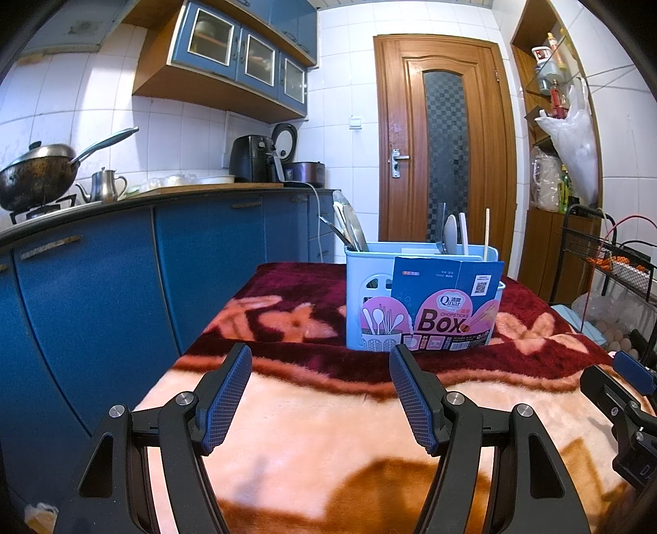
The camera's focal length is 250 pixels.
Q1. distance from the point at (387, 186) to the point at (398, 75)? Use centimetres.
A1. 76.5 centimetres

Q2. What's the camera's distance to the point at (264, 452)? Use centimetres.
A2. 14.5 centimetres

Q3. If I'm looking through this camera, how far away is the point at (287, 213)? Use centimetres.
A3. 108.1 centimetres

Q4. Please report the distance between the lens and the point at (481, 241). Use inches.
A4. 51.2 inches

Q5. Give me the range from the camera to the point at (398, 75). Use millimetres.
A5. 1139 millimetres

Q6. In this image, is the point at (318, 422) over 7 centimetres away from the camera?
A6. yes

